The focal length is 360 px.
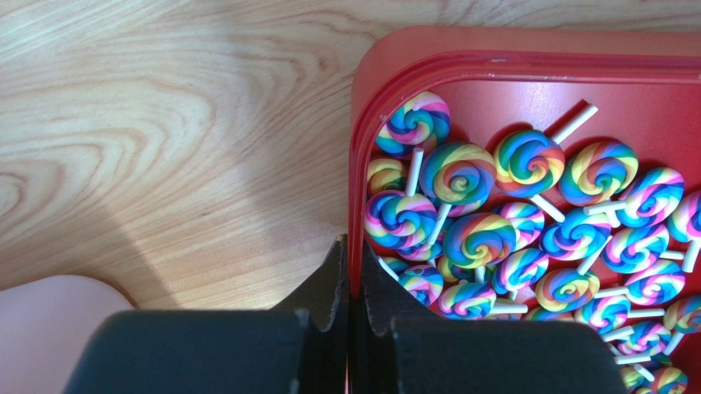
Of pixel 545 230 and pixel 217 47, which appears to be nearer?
pixel 217 47

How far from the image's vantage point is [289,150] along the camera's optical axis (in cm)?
14.4

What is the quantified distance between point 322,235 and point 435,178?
6.1 centimetres

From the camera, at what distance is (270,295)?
0.180 m

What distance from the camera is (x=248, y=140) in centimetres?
14.1

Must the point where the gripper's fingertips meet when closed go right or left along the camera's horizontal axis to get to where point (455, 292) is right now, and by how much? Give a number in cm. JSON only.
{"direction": "right", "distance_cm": 4.5}

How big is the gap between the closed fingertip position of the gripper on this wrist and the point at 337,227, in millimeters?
17

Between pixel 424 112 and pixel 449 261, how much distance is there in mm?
66

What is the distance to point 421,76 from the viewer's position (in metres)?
0.087

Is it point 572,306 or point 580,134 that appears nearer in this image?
point 580,134

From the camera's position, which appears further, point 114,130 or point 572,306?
point 572,306

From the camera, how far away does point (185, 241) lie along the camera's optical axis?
162mm

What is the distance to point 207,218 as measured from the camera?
157mm

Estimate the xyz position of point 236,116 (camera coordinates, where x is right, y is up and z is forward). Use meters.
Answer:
(-0.046, 0.032, 0.136)

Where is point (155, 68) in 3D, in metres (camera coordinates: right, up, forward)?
(-0.071, 0.047, 0.126)

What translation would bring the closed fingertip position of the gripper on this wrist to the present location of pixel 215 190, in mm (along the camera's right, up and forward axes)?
(-59, 23, 1)

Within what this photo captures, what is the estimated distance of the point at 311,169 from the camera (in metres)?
0.148

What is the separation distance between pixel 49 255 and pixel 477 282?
0.195m

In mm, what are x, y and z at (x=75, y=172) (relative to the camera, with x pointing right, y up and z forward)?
(-113, 11, 143)

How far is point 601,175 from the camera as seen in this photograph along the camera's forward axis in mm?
138

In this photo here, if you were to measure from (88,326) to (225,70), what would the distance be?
12.0 centimetres

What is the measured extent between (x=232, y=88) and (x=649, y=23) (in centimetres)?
15.5

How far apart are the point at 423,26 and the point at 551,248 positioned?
10.5cm

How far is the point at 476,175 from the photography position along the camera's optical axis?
13.0 cm

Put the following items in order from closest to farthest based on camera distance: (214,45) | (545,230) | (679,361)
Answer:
(214,45) < (545,230) < (679,361)

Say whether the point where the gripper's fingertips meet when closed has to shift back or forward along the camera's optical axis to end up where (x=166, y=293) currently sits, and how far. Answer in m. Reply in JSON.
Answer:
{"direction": "forward", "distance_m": 0.026}

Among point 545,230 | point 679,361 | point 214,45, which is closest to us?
point 214,45
